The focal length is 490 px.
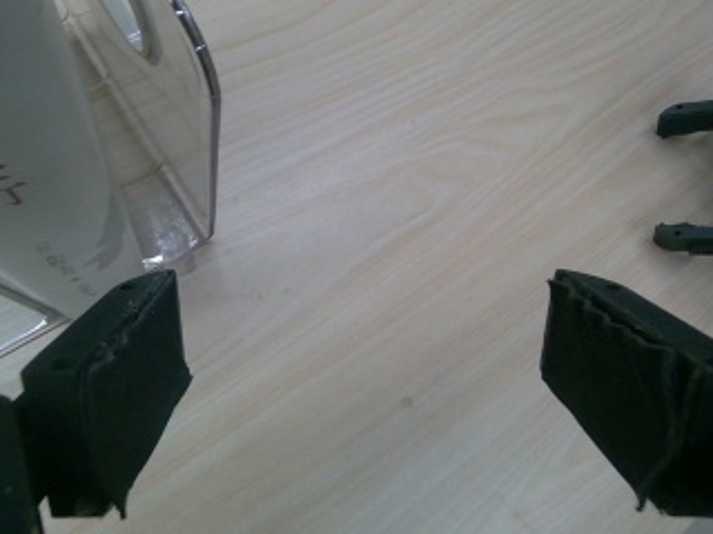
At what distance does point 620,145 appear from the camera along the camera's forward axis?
337 millimetres

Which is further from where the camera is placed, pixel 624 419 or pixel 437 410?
pixel 437 410

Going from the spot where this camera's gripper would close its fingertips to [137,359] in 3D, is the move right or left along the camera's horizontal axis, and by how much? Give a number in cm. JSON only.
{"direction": "left", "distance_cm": 3.5}

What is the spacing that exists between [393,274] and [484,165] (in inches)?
3.70

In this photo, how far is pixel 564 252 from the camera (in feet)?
1.001

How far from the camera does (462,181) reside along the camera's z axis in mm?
294

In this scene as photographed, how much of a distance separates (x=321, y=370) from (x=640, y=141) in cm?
27.0

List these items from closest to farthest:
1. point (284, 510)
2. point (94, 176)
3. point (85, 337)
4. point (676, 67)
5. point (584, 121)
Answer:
1. point (85, 337)
2. point (94, 176)
3. point (284, 510)
4. point (584, 121)
5. point (676, 67)

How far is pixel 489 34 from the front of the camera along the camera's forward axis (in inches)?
12.78

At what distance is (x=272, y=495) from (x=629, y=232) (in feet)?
0.881

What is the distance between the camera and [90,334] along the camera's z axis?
6.9 centimetres

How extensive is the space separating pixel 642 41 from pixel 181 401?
39.3cm

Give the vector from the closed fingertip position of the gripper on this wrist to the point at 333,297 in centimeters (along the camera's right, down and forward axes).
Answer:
(-1.3, 0.8, 14.1)

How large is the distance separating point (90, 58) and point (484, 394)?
0.912ft

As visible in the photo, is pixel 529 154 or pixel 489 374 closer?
pixel 489 374

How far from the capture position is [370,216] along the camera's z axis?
27.1 cm

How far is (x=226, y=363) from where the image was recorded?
0.232 m

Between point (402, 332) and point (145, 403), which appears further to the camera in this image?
point (402, 332)

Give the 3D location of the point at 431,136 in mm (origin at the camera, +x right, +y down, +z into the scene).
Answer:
(44, -78, 295)

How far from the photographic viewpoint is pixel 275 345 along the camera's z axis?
0.789ft

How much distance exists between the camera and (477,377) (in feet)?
0.888

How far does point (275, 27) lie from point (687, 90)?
0.299 meters

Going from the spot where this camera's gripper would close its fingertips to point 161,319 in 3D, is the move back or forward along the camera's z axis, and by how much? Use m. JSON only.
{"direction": "back", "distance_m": 0.028}

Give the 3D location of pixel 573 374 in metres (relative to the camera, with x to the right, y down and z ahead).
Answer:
(0.039, 0.020, 0.091)

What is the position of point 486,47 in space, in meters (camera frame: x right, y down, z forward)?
(0.084, -0.143, 0.322)

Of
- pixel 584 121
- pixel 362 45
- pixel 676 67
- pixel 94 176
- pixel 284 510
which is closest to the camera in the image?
pixel 94 176

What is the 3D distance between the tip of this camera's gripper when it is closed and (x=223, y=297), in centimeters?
14.1
